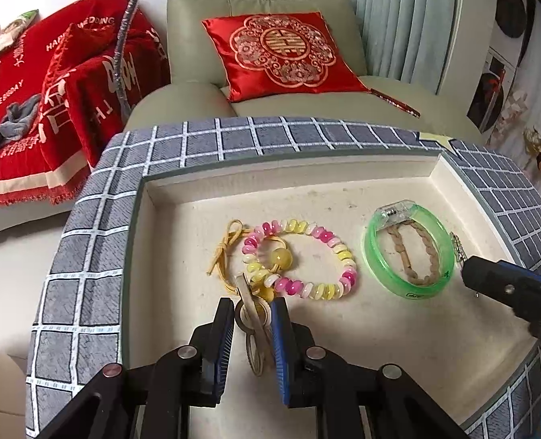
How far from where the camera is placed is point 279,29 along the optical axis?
593 mm

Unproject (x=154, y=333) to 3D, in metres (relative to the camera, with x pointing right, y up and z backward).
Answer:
(-0.066, -0.065, -0.120)

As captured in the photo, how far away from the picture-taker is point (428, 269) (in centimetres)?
15.9

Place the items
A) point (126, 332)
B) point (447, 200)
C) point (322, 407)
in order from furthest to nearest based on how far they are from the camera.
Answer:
point (447, 200) > point (126, 332) > point (322, 407)

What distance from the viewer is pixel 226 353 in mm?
83

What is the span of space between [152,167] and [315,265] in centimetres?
18.6

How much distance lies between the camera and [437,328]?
0.422 feet

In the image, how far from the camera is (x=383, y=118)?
0.517 m

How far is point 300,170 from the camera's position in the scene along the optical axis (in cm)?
19.6

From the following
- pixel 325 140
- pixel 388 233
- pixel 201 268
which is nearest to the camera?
pixel 201 268

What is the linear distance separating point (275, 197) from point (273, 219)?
0.076 feet

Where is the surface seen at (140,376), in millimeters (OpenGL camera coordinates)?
(-42, -51, -61)

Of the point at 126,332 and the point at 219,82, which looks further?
the point at 219,82

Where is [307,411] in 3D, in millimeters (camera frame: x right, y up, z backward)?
(21, -99, -99)

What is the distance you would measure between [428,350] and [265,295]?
0.114 m

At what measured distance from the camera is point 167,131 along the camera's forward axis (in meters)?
0.269

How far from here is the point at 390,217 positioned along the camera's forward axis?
17.0 cm

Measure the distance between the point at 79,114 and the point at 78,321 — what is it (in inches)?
23.05

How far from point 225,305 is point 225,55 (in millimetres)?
729

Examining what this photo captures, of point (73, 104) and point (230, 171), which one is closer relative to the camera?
point (230, 171)

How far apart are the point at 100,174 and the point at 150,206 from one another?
0.108 m

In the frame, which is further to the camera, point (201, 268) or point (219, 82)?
point (219, 82)

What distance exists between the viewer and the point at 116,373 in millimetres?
55
